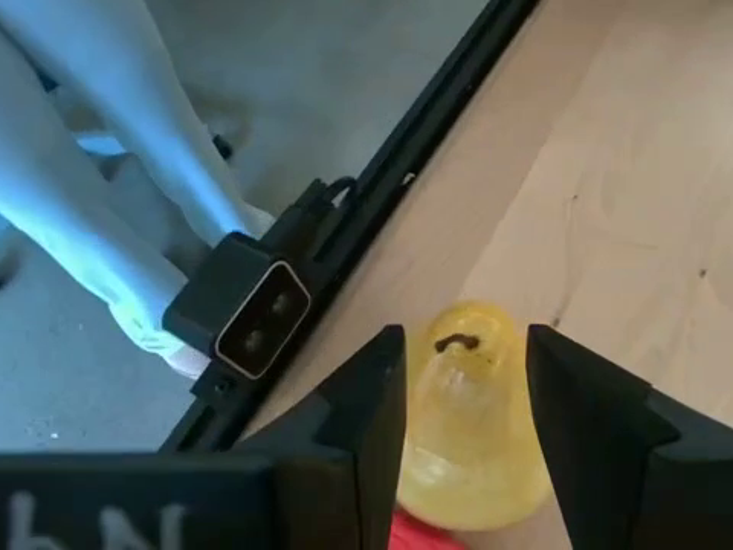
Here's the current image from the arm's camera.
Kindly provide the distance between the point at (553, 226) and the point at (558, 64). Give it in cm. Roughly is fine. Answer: ~11 cm
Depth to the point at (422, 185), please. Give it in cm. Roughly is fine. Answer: ~26 cm
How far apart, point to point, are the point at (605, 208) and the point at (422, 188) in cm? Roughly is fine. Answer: ~9 cm
